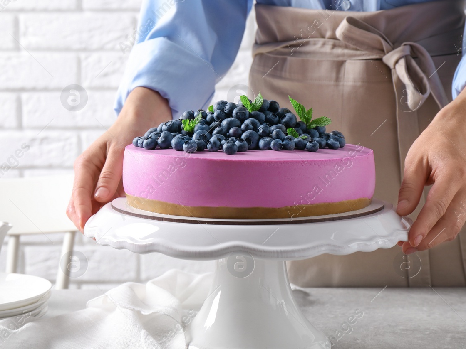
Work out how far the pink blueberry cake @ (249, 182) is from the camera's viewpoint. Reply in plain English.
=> 0.838 m.
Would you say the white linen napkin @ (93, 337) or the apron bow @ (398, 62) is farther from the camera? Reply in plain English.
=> The apron bow sits farther back.
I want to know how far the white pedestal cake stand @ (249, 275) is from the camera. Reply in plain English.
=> 0.912 m.
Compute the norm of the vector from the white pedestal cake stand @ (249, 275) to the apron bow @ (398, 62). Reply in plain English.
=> Roughly 0.373 m in a straight line.
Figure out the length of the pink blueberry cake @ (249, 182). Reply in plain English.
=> That's around 0.226 m.
